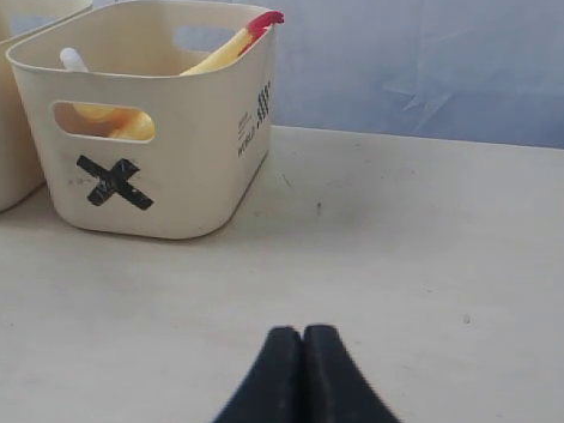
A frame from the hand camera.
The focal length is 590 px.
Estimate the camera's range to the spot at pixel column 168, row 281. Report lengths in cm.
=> 45.0 centimetres
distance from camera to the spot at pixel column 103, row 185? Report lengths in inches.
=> 18.6 inches
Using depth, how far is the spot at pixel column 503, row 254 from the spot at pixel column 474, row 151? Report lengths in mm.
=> 204 millimetres
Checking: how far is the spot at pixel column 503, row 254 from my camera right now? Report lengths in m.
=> 0.475 metres
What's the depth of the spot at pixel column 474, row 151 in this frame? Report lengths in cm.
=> 64.8 centimetres
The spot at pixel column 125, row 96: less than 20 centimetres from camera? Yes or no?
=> no
